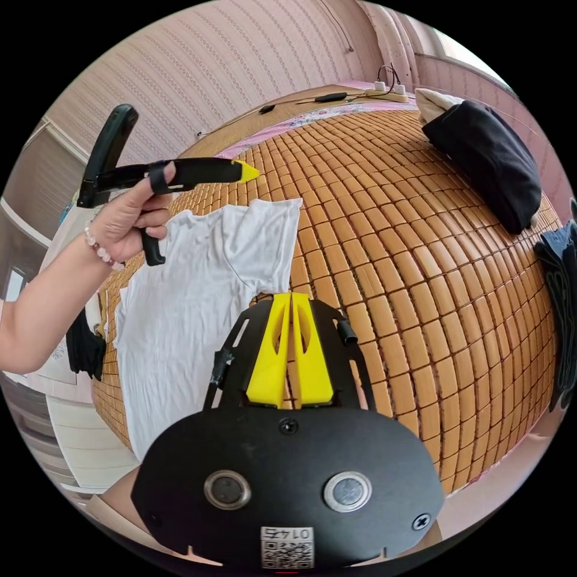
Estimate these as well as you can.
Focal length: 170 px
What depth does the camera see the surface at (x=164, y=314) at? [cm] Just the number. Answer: 31.1
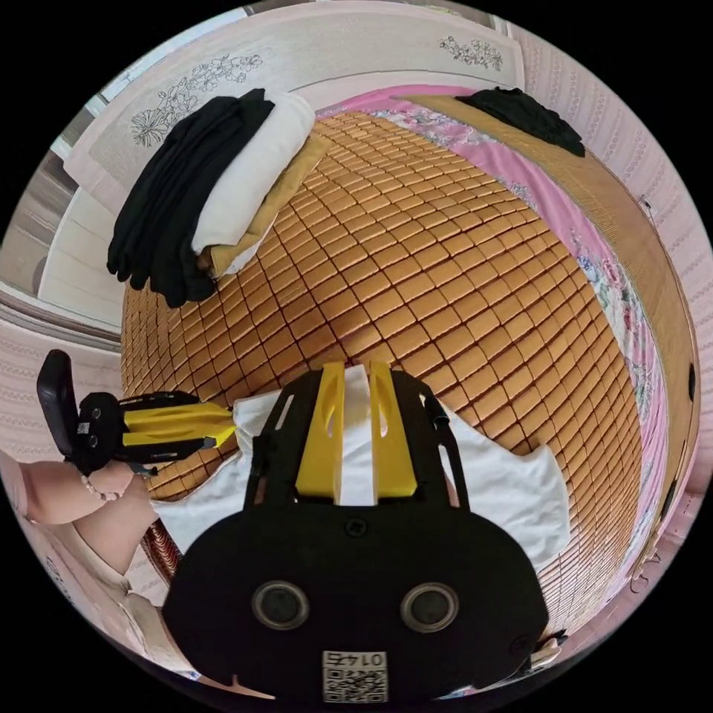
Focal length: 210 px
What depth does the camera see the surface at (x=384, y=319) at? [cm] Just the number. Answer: 22.8
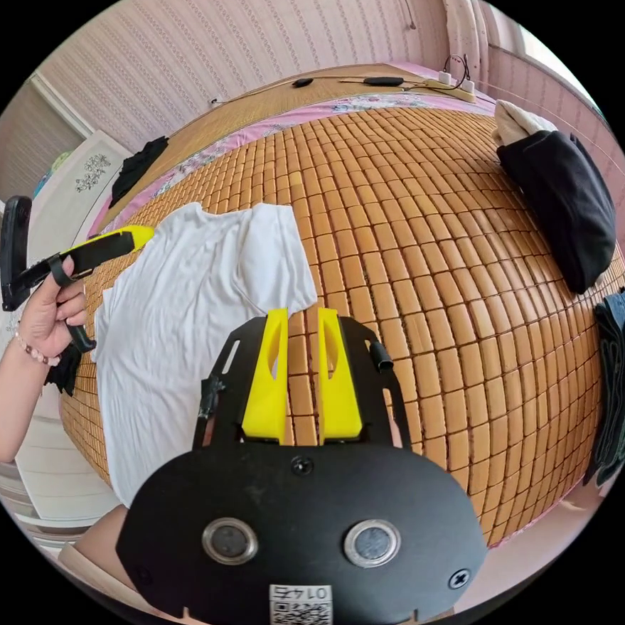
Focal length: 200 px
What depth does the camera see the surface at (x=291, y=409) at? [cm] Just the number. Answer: 20.8
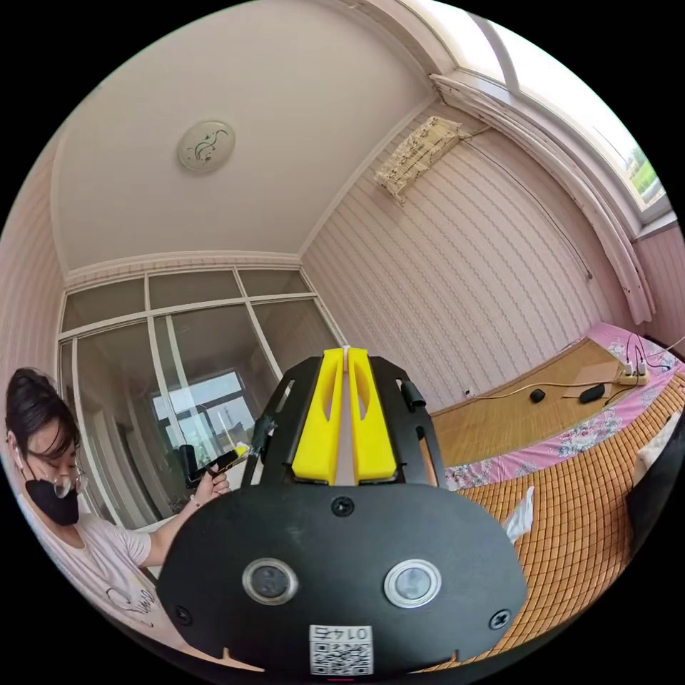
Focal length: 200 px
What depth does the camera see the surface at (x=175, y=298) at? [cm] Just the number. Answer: 139.4
